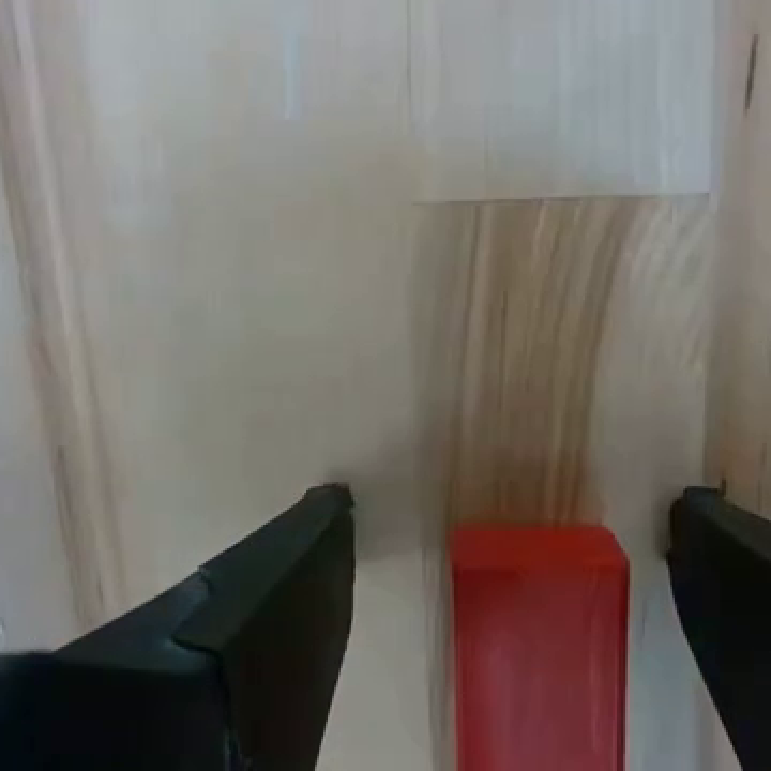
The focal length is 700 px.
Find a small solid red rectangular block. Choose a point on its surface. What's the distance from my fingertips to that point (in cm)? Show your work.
Where the fingertips would meet: pixel (515, 513), depth ~ 11.0 cm
Small solid red rectangular block: pixel (542, 577), depth ~ 8.3 cm
Ahead = object depth - fingertip depth = 8.3 - 11.0 = -2.7 cm
Right of the fingertips ~ 0.1 cm
Down from the fingertips ~ 0.3 cm
Straight-line distance = sqrt(ahead**2 + right**2 + down**2) = sqrt((-2.7)**2 + 0.1**2 + 0.3**2) = 2.7 cm
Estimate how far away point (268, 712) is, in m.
0.069
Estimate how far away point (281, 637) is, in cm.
7.1
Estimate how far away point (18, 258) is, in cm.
8.7
